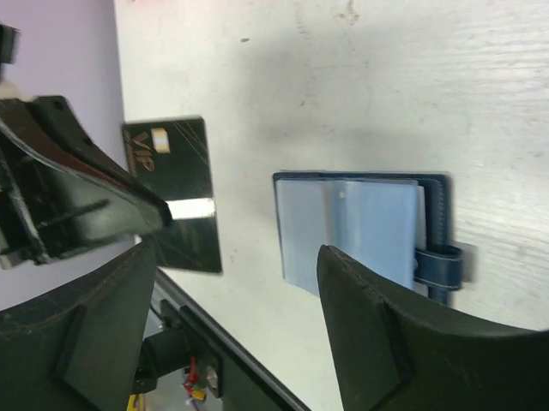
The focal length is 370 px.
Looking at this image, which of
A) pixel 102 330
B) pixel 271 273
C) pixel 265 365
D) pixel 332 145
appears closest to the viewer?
pixel 102 330

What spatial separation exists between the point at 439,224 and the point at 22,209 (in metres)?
0.247

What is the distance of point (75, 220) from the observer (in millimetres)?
215

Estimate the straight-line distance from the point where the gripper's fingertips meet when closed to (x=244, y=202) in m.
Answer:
0.253

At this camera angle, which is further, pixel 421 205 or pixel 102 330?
pixel 421 205

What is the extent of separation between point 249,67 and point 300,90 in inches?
3.00

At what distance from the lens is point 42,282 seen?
0.682m

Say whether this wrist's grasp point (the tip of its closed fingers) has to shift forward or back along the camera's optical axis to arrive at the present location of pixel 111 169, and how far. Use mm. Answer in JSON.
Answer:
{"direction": "forward", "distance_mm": 66}

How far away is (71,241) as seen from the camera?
220mm

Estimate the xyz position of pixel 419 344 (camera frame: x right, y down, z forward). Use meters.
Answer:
(0.025, 0.024, 0.067)

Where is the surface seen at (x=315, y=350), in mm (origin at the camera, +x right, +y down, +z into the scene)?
(37, 134, 346)

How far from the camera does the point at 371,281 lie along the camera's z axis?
103 mm

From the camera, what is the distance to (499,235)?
0.209m

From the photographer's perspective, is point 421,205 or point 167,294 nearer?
point 421,205

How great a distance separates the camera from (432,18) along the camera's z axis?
21.7 cm

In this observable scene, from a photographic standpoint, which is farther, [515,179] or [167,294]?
[167,294]

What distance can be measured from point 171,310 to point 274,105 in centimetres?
42.5

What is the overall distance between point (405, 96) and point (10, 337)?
9.39 inches

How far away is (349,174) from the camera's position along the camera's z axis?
28.3cm

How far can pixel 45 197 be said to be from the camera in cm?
21.3

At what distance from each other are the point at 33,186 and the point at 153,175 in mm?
77

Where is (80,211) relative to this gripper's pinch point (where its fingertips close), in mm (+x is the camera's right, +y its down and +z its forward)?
(-98, -15, 60)

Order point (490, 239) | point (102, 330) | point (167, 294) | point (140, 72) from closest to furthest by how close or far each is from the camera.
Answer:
1. point (102, 330)
2. point (490, 239)
3. point (140, 72)
4. point (167, 294)

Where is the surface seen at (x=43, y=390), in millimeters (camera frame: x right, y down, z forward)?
(-40, 32, 61)

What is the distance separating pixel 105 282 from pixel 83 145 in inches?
6.31

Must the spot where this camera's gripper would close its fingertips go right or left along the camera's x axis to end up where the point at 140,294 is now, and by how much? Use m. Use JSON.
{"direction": "left", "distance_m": 0.029}

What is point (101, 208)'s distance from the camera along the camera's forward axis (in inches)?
8.13
